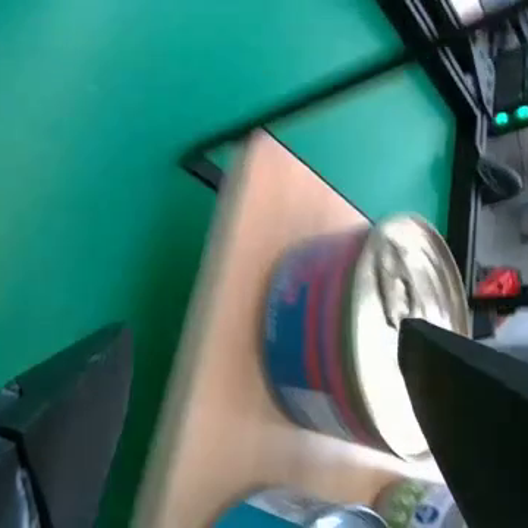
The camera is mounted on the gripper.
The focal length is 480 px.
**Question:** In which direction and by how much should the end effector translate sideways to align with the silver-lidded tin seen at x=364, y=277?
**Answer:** Right 1.5 inches.

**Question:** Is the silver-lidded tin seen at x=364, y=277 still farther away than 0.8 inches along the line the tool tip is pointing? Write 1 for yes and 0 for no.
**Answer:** 1

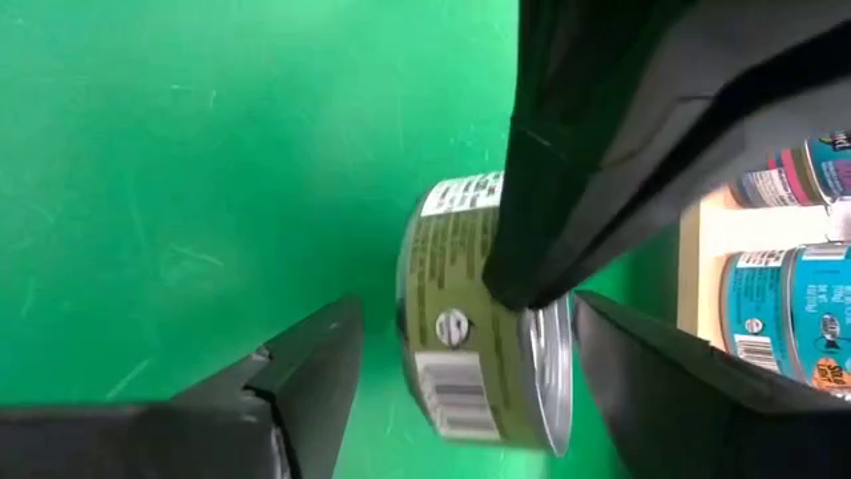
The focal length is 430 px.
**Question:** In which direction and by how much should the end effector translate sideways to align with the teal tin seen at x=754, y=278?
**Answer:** Right 7.3 inches.

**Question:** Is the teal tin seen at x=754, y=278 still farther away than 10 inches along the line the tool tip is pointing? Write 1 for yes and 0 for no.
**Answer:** 0

